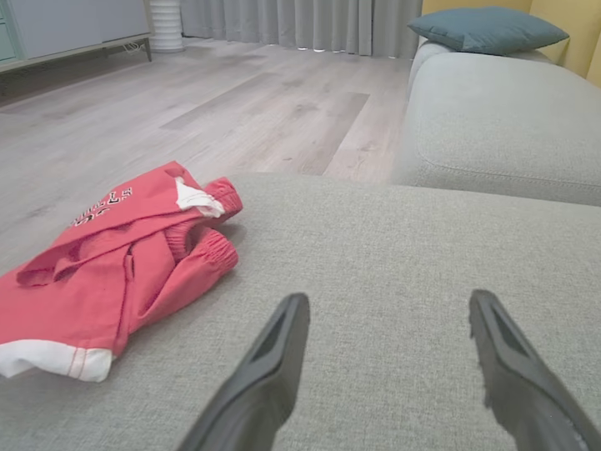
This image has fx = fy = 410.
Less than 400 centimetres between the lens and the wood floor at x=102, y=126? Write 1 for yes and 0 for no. 1
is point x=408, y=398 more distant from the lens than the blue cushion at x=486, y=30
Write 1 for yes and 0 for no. 0
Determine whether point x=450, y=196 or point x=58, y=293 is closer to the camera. point x=58, y=293
